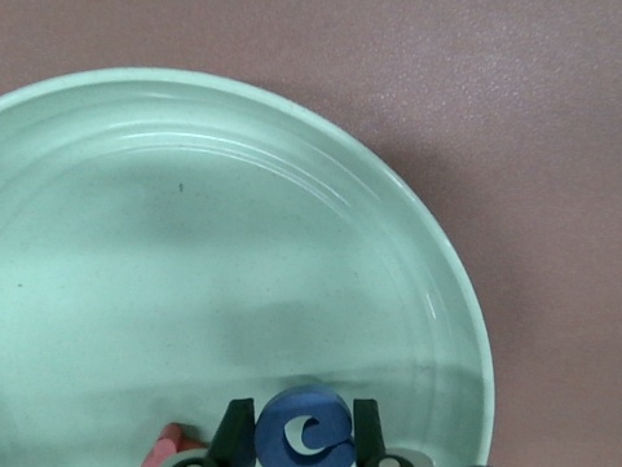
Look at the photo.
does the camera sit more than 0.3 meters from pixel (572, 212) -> nope
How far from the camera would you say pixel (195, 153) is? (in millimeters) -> about 155 millimeters
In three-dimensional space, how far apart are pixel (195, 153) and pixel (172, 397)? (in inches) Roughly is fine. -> about 3 inches
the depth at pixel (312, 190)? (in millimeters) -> about 153 millimeters
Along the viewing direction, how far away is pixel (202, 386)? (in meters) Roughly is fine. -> about 0.17 meters
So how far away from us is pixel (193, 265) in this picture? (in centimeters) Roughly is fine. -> about 16 centimeters
